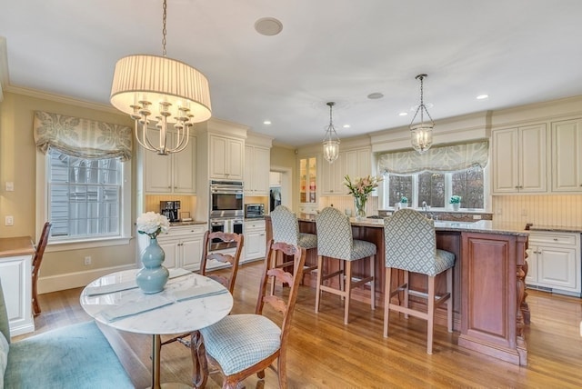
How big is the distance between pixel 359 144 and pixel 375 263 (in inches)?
135

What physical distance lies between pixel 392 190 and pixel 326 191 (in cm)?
149

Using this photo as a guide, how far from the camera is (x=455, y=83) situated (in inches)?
130

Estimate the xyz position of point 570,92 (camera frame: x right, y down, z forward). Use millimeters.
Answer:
(3609, -1320, 3584)

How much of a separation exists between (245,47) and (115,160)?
10.2ft

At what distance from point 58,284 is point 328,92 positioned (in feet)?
14.8

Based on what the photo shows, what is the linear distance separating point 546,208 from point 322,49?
419 cm

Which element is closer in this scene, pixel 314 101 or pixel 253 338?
pixel 253 338

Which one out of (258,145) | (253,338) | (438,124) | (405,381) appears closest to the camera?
(253,338)

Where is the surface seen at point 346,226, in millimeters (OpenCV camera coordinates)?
(587, 339, 2916)

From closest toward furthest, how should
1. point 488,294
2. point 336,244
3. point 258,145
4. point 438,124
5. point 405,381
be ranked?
1. point 405,381
2. point 488,294
3. point 336,244
4. point 438,124
5. point 258,145

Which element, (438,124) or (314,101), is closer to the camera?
(314,101)

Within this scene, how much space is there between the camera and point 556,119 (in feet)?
12.8

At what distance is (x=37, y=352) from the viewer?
1.52 metres

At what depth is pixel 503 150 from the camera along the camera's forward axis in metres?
4.32

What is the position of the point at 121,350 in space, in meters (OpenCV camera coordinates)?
(-1.45, 1.34, 2.38)

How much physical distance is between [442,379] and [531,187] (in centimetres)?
349

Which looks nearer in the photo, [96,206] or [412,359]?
[412,359]

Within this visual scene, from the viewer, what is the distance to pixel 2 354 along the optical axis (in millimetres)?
1279

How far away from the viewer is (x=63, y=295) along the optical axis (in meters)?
3.62

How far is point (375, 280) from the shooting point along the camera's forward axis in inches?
131

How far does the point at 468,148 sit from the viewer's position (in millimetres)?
4781

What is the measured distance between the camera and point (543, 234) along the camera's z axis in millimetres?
3797
